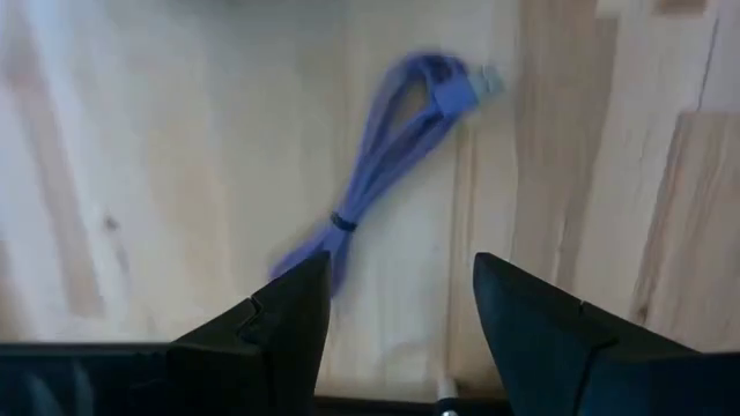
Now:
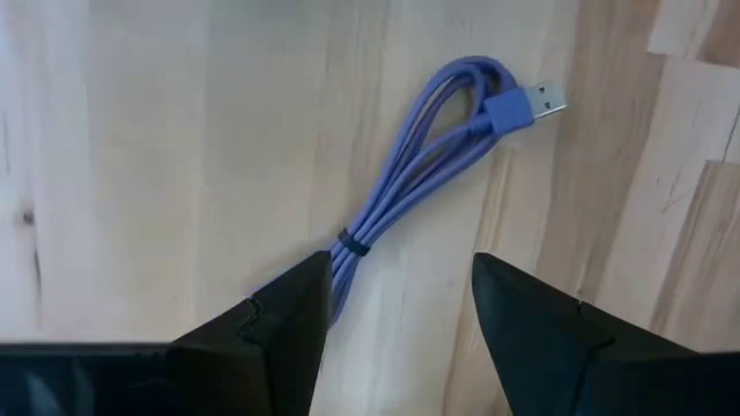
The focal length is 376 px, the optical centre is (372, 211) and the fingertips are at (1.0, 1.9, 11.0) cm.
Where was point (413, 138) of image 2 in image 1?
[378, 130]
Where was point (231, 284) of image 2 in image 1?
[258, 260]
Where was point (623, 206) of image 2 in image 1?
[594, 165]
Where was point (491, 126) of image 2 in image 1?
[441, 113]
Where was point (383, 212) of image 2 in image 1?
[363, 194]
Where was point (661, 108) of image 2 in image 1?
[621, 67]
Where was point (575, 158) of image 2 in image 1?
[537, 124]
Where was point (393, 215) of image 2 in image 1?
[372, 196]
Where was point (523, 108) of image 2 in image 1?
[467, 93]
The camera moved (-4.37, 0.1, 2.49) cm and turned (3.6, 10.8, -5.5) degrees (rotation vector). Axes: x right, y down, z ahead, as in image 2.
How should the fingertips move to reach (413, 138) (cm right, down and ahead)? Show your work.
In image 1: (378, 130)
Lens distortion: small
With the camera's turn undone = (378, 130) rotated by (-3.6, -10.8, 5.5) degrees = (314, 151)
Parallax in x = 314 - 413 = -99 px
Pixels from centre = 314 - 372 = -58 px
Depth = (focal length * move right - pixels from centre * move ahead) / parallax = (376 * (-4.37) - (-58) * 2.49) / (-99) = (-1643.12 - (-144.42)) / (-99) = -1498.7 / (-99) = 15.1 cm
Right of the camera = (x - centre x) * depth / focal length = (413 - 372) * 15.1 / 376 = 1.6 cm
Down from the camera = (y - centre y) * depth / focal length = (138 - 211) * 15.1 / 376 = -2.9 cm
Offset = (right, down, depth) - fingertips = (1.6, -2.9, 15.1) - (1.0, 1.9, 11.0) = (0.6, -4.8, 4.1) cm
Would the fingertips close on that exact spot? no
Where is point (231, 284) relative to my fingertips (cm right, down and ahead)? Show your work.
In image 1: (258, 260)
Lens distortion: small
With the camera's turn undone = (258, 260) rotated by (-3.6, -10.8, 5.5) degrees = (167, 273)
Parallax in x = 167 - 231 = -64 px
Pixels from centre = 167 - 372 = -205 px
Depth = (focal length * move right - pixels from centre * move ahead) / parallax = (376 * (-4.37) - (-205) * 2.49) / (-64) = (-1643.12 - (-510.45)) / (-64) = -1132.67 / (-64) = 17.7 cm
Right of the camera = (x - centre x) * depth / focal length = (231 - 372) * 17.7 / 376 = -6.6 cm
Down from the camera = (y - centre y) * depth / focal length = (284 - 211) * 17.7 / 376 = 3.4 cm
Offset = (right, down, depth) - fingertips = (-6.6, 3.4, 17.7) - (1.0, 1.9, 11.0) = (-7.6, 1.5, 6.7) cm
Would the fingertips close on that exact spot? no
